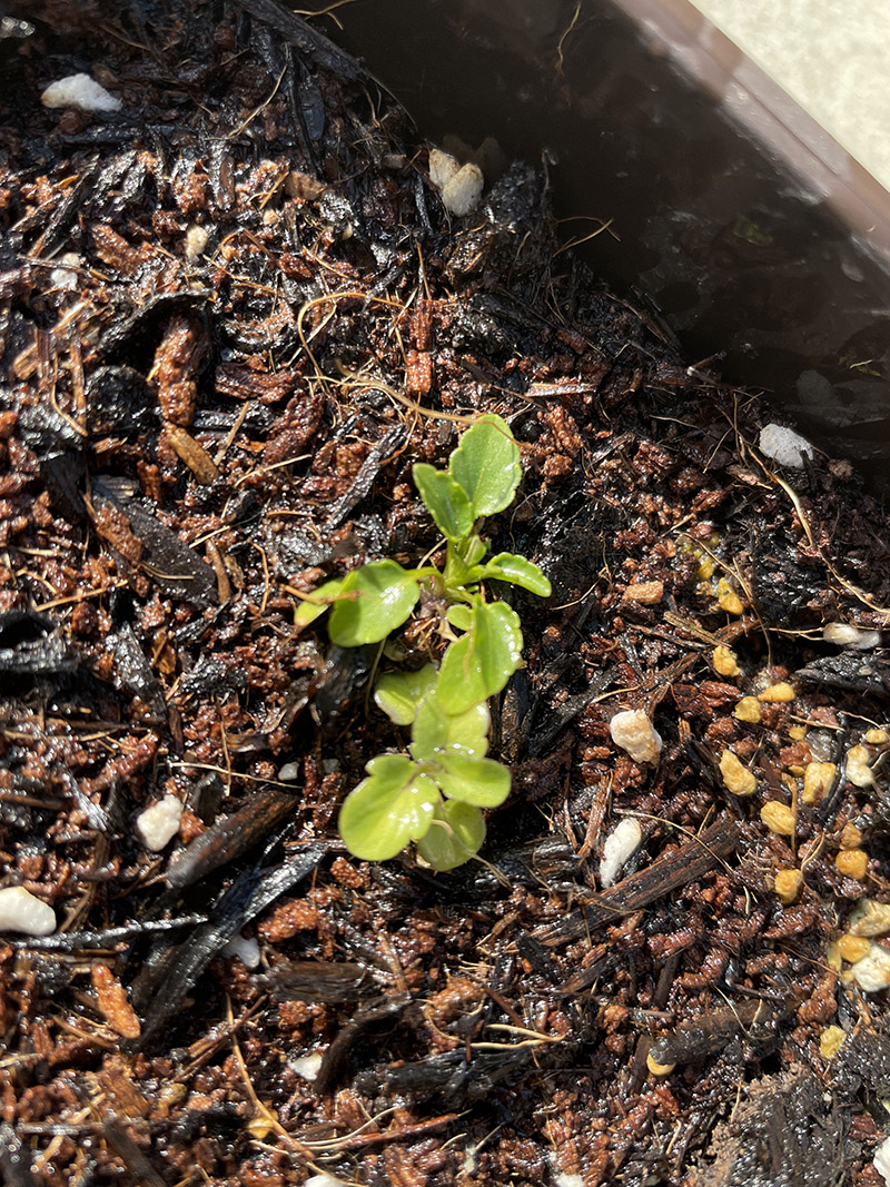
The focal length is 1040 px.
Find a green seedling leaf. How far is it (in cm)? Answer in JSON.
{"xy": [481, 658], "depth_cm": 8.8}
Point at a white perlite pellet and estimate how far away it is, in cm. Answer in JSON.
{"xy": [80, 95], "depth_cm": 10.2}
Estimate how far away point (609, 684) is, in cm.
10.3
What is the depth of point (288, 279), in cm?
10.2
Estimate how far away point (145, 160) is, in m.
0.10
